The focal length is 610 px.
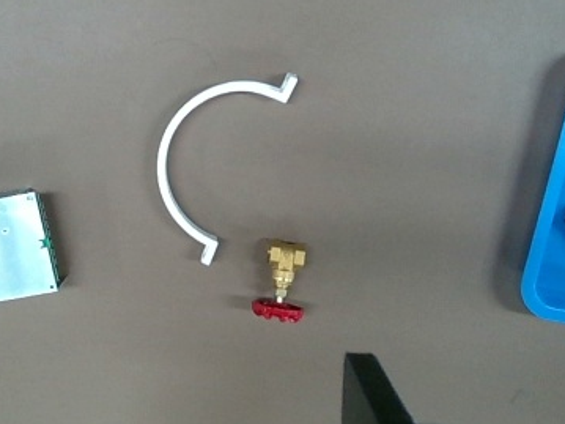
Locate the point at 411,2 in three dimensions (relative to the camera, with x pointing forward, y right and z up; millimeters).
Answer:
(582, 121, 199)

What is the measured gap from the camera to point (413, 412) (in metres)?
0.684

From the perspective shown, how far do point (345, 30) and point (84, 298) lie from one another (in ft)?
1.213

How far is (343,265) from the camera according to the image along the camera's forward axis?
0.635m

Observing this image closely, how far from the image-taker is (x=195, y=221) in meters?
0.605

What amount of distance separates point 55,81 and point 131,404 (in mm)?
341

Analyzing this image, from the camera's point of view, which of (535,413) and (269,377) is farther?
(535,413)

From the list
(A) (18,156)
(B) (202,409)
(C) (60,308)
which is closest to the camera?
(A) (18,156)

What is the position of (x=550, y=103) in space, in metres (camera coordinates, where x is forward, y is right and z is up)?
(0.624, 0.258, 0.108)

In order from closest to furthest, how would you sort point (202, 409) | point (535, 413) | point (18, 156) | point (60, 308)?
1. point (18, 156)
2. point (60, 308)
3. point (202, 409)
4. point (535, 413)

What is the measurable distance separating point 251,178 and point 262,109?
6.9cm

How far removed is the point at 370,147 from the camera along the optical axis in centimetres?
61.0

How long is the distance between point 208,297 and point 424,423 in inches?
10.53

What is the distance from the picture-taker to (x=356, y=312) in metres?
0.649

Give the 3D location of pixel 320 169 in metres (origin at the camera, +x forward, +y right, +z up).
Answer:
(0.608, 0.035, 0.043)

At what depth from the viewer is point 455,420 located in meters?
0.692

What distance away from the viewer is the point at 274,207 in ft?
2.006

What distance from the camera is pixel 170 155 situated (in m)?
0.586

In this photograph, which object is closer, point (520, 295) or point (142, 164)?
point (142, 164)

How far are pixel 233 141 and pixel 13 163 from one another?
8.56 inches

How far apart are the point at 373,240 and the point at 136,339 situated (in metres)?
0.261

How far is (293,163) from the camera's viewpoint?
60.4cm

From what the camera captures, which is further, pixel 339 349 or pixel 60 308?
pixel 339 349
